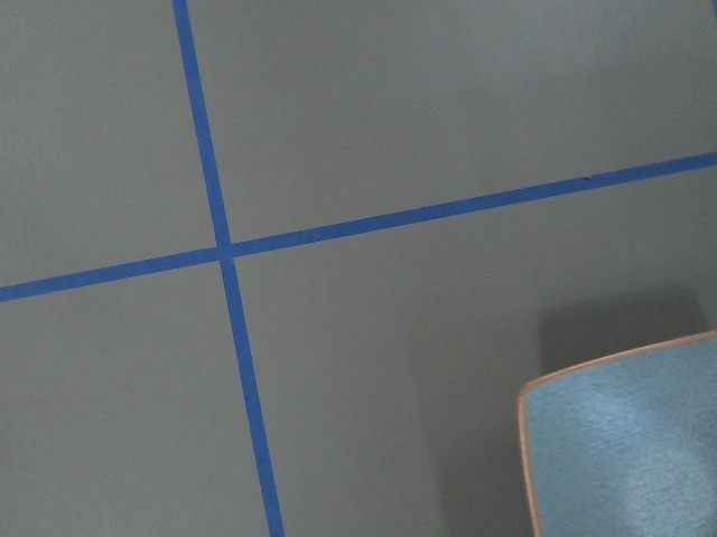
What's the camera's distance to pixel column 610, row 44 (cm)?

39.0 cm.

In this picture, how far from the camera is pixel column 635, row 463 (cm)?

32.5 cm.

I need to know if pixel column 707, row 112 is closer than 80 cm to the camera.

Yes.

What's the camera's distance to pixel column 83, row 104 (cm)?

36.7 cm.

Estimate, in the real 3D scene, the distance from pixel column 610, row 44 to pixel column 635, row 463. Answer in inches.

11.8 in.

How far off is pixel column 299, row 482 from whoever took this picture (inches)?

14.1 in.

